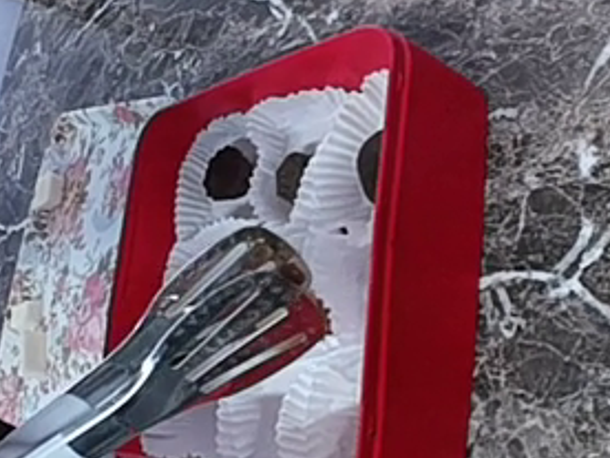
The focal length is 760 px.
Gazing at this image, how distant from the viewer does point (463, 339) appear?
11.03 inches

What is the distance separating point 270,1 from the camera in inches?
17.89

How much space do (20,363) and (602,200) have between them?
0.487 meters

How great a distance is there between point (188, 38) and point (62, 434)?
0.324 m

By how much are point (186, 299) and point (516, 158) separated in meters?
0.141

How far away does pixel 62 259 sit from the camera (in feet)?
1.864

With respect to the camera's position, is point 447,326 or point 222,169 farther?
point 222,169

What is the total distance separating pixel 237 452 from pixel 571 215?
183 mm

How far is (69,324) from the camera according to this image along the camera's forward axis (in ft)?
1.760

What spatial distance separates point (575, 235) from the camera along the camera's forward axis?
0.268m

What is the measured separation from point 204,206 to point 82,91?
0.919 ft

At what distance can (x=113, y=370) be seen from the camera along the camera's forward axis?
268 millimetres

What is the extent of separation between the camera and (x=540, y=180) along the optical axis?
0.936ft

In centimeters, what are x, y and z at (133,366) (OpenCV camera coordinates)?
(-6.1, 4.8, 26.2)

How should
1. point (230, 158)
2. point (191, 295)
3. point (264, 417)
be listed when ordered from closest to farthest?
point (191, 295)
point (264, 417)
point (230, 158)

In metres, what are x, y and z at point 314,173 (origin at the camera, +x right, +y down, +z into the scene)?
(0.004, -0.025, 0.343)

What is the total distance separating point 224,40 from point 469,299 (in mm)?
271

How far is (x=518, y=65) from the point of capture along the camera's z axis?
306 millimetres

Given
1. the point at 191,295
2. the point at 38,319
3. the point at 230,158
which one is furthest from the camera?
the point at 38,319

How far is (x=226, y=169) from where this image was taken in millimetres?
410

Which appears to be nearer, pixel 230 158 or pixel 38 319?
pixel 230 158

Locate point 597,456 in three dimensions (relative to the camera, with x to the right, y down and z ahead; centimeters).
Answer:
(10.1, 7.6, 23.8)

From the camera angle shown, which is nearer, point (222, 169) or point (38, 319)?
point (222, 169)
